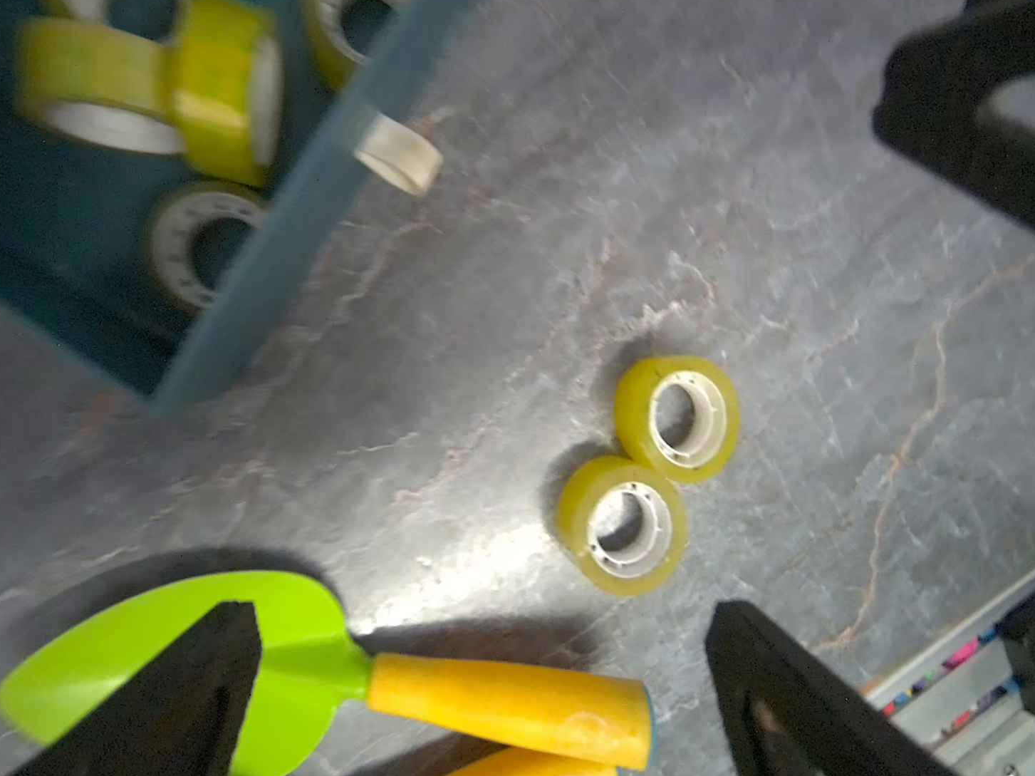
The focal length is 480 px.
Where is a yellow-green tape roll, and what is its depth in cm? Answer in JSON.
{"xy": [90, 71], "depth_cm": 12.7}
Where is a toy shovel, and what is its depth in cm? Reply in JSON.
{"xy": [565, 712], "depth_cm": 16.6}
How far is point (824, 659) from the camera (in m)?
0.227
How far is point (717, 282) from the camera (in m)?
0.214
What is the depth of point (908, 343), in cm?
23.6
